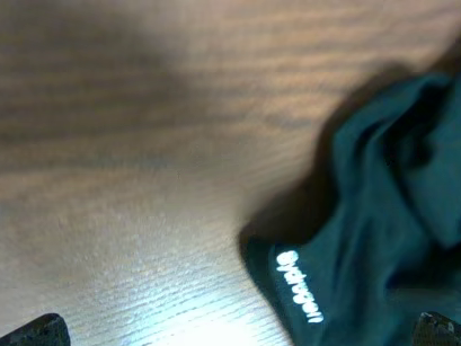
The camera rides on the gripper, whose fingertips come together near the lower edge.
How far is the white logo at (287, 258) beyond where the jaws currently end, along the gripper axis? The along-axis distance from the fingertips to the white logo at (287, 258) works out to 95 mm.
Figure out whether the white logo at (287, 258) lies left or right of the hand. Relative to the gripper, the white logo at (287, 258) is on the right.
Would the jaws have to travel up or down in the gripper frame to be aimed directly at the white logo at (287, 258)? To aim directly at the white logo at (287, 258), the end effector must shift, in its own frame, down.
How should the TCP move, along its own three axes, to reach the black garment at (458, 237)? The TCP reaches the black garment at (458, 237) after a tool-frame translation of 140 mm to the right, 50 mm down and 130 mm forward.
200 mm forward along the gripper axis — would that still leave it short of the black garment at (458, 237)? no
